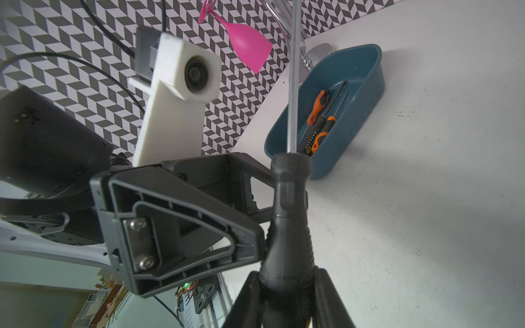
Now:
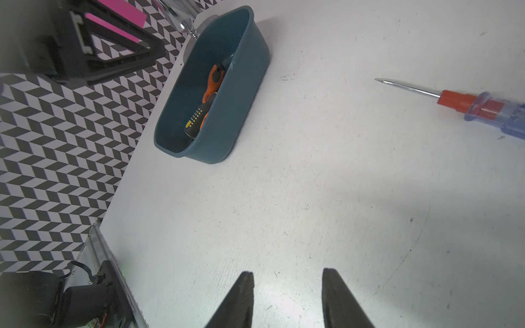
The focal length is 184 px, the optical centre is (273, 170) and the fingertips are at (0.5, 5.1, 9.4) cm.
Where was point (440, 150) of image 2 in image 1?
out of view
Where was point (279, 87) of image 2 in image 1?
[392, 122]
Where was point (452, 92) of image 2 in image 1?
out of view
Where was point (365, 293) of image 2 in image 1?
out of view
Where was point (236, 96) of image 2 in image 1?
[349, 125]
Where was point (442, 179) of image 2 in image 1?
out of view
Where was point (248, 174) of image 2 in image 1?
[347, 199]
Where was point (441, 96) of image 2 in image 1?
out of view
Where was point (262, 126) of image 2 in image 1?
[368, 156]
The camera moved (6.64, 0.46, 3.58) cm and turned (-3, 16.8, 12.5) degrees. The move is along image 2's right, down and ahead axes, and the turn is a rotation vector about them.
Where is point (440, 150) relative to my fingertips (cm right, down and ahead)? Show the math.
In image 1: out of view, so can't triangulate
Estimated depth ~ 15.2 cm
Right of the camera = (x - centre x) * depth / focal length = (440 - 273) * 15.2 / 184 = 13.8 cm
Down from the camera = (y - centre y) * depth / focal length = (150 - 170) * 15.2 / 184 = -1.7 cm
Offset = (right, down, depth) - fingertips = (13.8, -1.7, 15.2) - (0.5, 5.1, 9.4) = (13.3, -6.8, 5.8) cm
Is that point where the fingertips would close? no
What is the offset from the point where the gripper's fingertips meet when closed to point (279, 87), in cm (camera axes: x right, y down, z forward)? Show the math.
In image 1: (392, 122)
Lens distortion: small
Without the rotation = (392, 122) rotated by (3, -16.8, -12.5) degrees = (316, 101)
Disparity in x = 316 - 279 = 37 px
Pixels from centre = 316 - 273 = 43 px
Depth = (focal length * move right - pixels from centre * move ahead) / disparity = (184 * 6.64 - 43 * 3.58) / 37 = (1221.76 - 153.94) / 37 = 1067.82 / 37 = 28.9 cm
Right of the camera ~ 0.9 cm
Down from the camera ~ -12.2 cm
Offset = (right, down, depth) - fingertips = (0.9, -12.2, 28.9) - (0.5, 5.1, 9.4) = (0.4, -17.3, 19.5) cm
Is that point where the fingertips would close? no
